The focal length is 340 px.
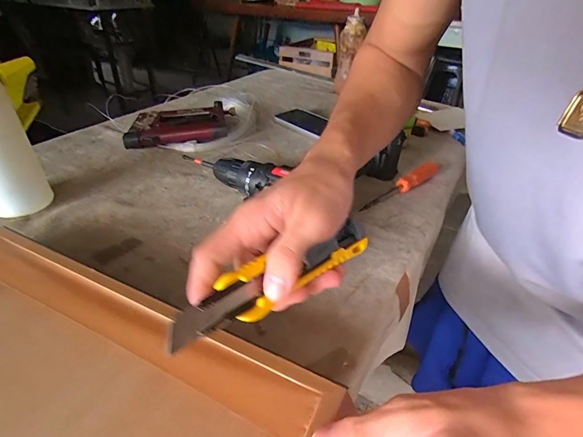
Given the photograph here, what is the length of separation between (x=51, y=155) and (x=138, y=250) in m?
0.300

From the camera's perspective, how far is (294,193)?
0.699 feet

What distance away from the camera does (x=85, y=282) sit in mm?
294

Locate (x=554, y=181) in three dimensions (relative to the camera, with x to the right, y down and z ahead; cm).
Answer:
(16.5, -2.3, 22.3)

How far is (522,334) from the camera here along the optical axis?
0.381 meters

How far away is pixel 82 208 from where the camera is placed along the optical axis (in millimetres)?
422

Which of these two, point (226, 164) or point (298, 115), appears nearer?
point (226, 164)

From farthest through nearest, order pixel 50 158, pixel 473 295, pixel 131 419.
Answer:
pixel 50 158
pixel 473 295
pixel 131 419

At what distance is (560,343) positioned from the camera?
0.351 meters

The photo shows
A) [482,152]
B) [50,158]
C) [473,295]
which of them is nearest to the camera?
[482,152]

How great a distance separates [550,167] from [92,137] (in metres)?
0.637

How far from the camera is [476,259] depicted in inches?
17.44

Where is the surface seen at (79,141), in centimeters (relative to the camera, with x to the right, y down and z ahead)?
(-35.9, -13.0, 57.8)

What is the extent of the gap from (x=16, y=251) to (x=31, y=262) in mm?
21

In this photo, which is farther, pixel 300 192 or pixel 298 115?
pixel 298 115

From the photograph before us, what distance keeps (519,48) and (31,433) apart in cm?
37.8

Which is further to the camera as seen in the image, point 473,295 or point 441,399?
point 473,295

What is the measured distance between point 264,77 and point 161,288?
78.0 centimetres

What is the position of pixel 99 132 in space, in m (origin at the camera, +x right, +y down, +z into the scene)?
(-0.340, -0.151, 0.607)

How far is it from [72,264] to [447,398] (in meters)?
0.317

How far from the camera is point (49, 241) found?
0.367 metres

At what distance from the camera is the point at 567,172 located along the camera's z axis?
0.212 metres

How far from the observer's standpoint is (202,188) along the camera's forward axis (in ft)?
1.552
